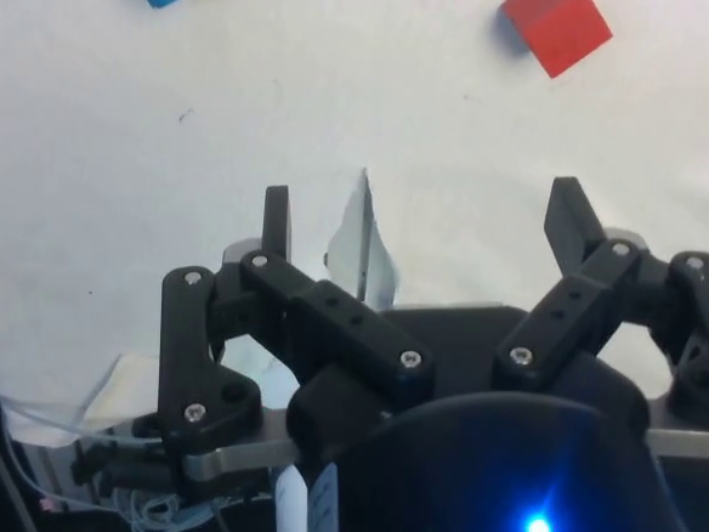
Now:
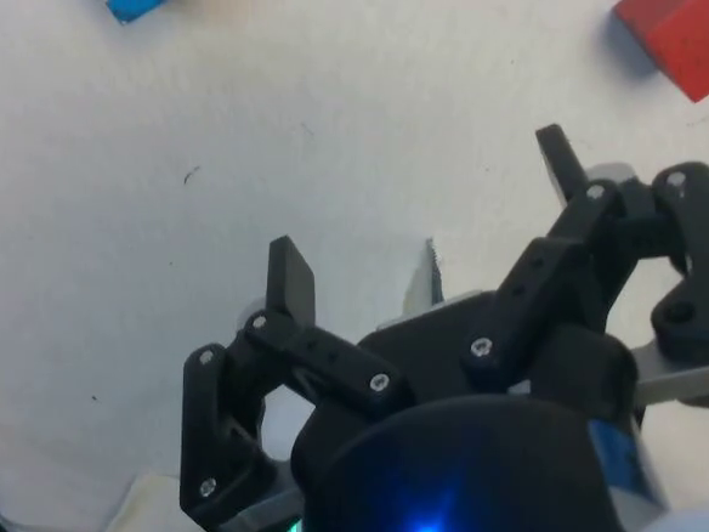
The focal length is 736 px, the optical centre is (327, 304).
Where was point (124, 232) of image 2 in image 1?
[128, 159]
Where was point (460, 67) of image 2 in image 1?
[393, 44]
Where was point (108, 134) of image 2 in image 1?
[122, 83]
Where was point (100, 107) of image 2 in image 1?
[118, 62]
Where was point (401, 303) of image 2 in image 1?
[341, 216]
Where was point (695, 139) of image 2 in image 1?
[552, 101]
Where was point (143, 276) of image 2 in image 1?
[141, 194]
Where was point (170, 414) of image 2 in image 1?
[153, 306]
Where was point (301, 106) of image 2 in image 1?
[275, 67]
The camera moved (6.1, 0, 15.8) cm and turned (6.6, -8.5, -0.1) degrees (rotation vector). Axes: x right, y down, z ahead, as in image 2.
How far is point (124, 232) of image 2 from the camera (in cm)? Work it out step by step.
Match in image 1: (128, 159)
Lens distortion: small
Corrected for the turn = (128, 159) rotated by (-6.6, 8.5, 0.1) degrees = (244, 248)
Disparity in x = 244 − 124 = 120 px
Pixels from centre = 244 − 327 = -83 px
Depth = (focal length × move right − pixels from centre × move ahead) / disparity = (736 × 6.1 − (-83) × 15.8) / 120 = (4489.6 − (-1311.4)) / 120 = 5801 / 120 = 48.3 cm
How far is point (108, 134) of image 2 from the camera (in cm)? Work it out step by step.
Match in image 1: (122, 83)
Lens distortion: small
Corrected for the turn = (122, 83) rotated by (-6.6, 8.5, 0.1) degrees = (240, 178)
Disparity in x = 240 − 108 = 132 px
Pixels from centre = 240 − 327 = -87 px
Depth = (focal length × move right − pixels from centre × move ahead) / disparity = (736 × 6.1 − (-87) × 15.8) / 132 = (4489.6 − (-1374.6)) / 132 = 5864.2 / 132 = 44.4 cm
